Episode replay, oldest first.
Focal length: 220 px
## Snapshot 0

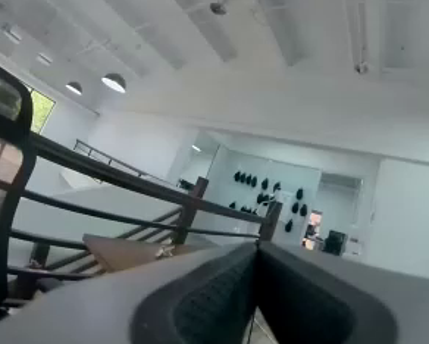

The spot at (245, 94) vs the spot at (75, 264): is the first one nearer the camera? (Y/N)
N

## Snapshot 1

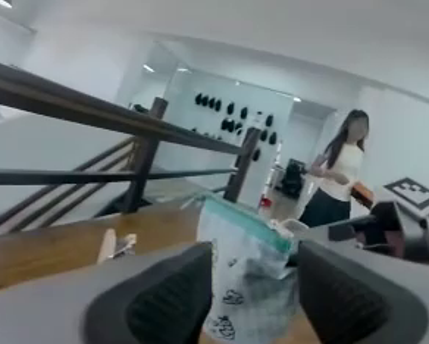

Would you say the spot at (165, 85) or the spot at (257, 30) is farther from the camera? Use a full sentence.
Of the spot at (165, 85) and the spot at (257, 30), the one with the larger depth is the spot at (165, 85).

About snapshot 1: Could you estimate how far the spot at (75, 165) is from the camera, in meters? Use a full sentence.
Along the camera's viewing axis, the spot at (75, 165) is 2.21 m out.

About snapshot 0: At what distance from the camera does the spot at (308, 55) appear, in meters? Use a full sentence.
From where the picture was taken, the spot at (308, 55) is about 3.08 m away.

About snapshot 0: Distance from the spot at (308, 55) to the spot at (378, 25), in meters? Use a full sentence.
A straight line from the spot at (378, 25) to the spot at (308, 55) would be 1.44 m long.

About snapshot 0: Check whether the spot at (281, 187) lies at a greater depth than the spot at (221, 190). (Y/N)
N

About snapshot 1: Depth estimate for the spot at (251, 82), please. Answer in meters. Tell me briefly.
The spot at (251, 82) is at a depth of 4.15 m.

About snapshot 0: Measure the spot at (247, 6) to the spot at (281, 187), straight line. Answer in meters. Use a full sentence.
Between the spot at (247, 6) and the spot at (281, 187), the distance is 3.69 m.

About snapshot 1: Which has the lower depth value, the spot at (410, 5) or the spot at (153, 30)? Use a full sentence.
Out of the spot at (410, 5) and the spot at (153, 30), closest to the camera is the spot at (410, 5).

